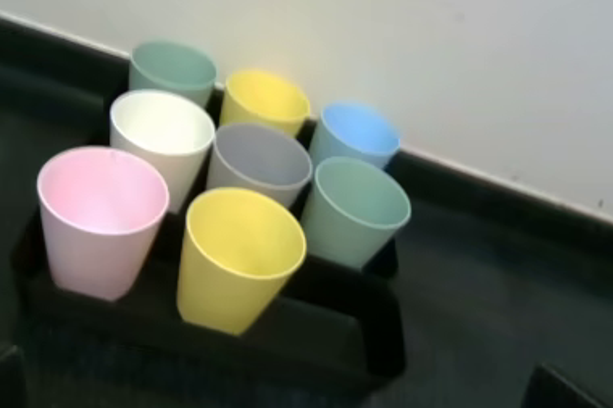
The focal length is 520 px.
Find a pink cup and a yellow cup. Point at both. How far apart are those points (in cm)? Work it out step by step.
Pink cup: at (102, 189), depth ≈ 34.6 cm
Yellow cup: at (246, 236), depth ≈ 36.1 cm
Gap across the image ≈ 10.0 cm
Depth gap = 36.1 - 34.6 = 1.5 cm
Total distance = √(gap across the image² + depth gap²) = √(10.0² + 1.5²) = 10.1 cm
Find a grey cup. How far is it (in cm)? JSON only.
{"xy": [260, 158], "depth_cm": 41.9}
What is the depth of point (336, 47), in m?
0.492
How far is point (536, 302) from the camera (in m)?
0.520
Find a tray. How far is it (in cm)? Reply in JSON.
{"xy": [325, 342], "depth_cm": 39.3}
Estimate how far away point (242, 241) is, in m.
0.362
